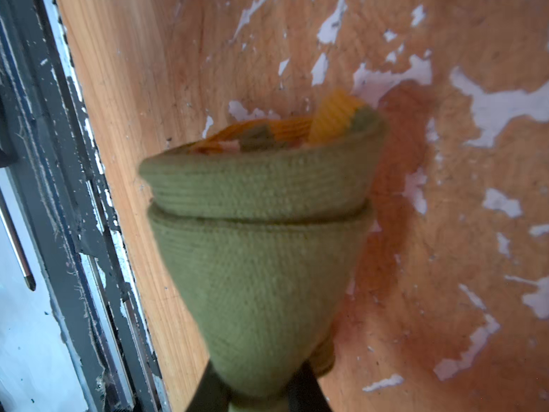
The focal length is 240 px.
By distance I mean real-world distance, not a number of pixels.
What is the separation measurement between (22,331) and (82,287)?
0.19 meters

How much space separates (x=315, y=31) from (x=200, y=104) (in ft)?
0.18

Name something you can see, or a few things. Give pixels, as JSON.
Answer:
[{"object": "olive sock", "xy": [257, 251]}]

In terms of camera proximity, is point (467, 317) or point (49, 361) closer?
point (467, 317)

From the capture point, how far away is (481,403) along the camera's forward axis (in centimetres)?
9.5

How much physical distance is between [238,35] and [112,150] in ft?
0.31

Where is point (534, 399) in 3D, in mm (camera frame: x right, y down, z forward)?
(87, 61, 89)

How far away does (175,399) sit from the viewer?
17.4 centimetres

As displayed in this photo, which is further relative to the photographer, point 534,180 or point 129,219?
point 129,219

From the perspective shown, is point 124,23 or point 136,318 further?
point 136,318

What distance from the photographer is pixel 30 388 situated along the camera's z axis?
31.1cm

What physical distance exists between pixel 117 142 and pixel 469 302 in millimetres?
174

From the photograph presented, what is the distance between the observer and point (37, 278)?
0.21 meters

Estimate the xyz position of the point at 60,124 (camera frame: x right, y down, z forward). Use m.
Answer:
(-0.145, -0.052, 0.148)

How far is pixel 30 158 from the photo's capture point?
0.540 ft

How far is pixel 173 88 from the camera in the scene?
10.6 cm

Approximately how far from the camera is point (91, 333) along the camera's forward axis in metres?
0.20

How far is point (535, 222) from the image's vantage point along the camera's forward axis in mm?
75
